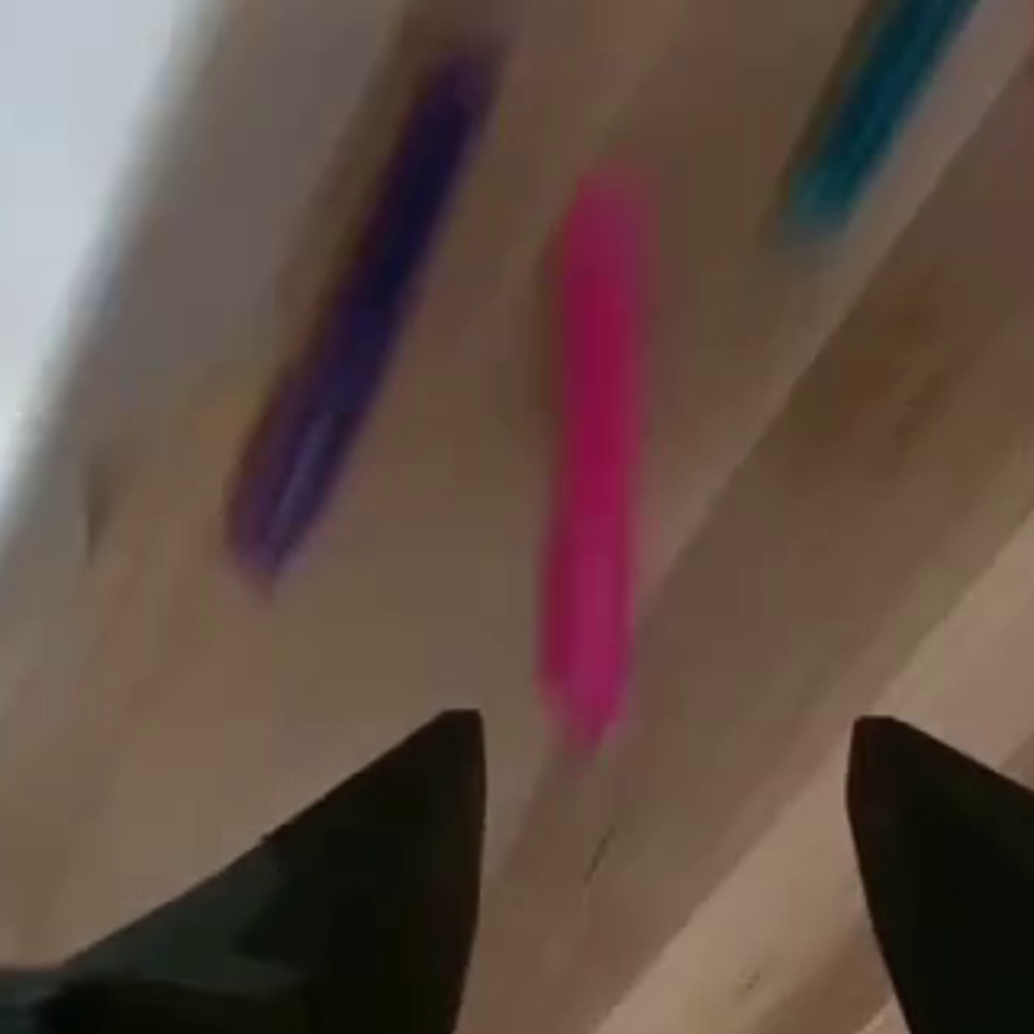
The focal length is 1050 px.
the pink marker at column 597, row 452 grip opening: 1.3cm
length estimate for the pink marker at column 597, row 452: 9.7cm
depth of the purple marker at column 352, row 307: 16.5cm
